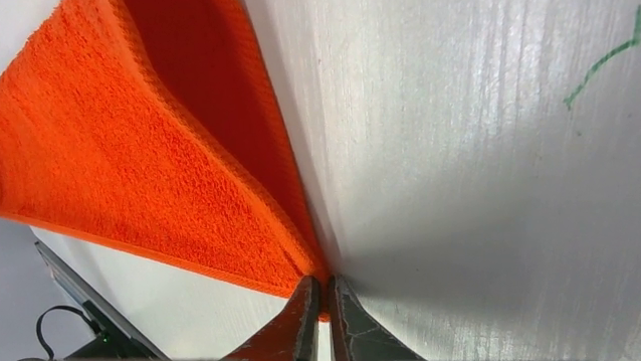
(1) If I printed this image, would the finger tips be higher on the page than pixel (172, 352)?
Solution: yes
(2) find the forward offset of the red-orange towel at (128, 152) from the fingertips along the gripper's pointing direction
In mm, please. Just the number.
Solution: 74
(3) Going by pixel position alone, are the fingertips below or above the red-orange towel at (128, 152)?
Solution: below
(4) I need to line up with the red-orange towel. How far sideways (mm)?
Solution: 91 left
